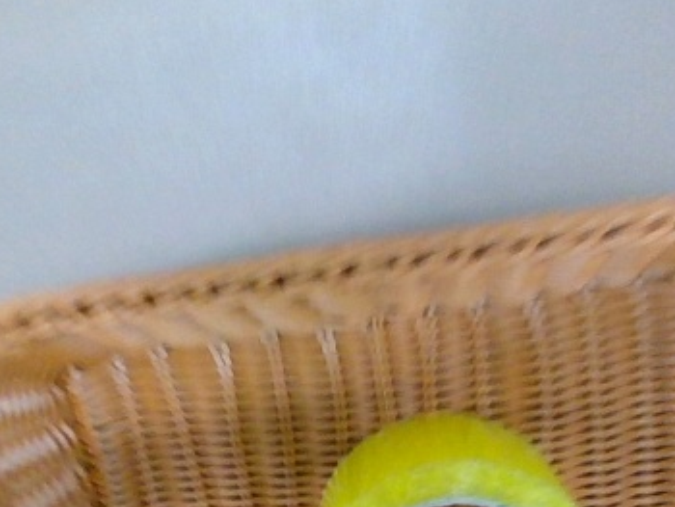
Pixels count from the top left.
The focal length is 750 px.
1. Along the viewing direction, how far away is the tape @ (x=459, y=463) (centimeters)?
about 26.6 centimeters
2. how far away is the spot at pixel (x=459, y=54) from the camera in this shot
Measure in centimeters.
about 30.3 centimeters
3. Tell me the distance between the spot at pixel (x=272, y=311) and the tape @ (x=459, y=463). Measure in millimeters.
about 87 millimeters
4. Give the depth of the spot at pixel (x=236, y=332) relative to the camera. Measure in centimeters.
about 30.3 centimeters
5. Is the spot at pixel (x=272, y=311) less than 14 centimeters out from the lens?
no
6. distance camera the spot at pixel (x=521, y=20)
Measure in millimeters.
about 302 millimeters
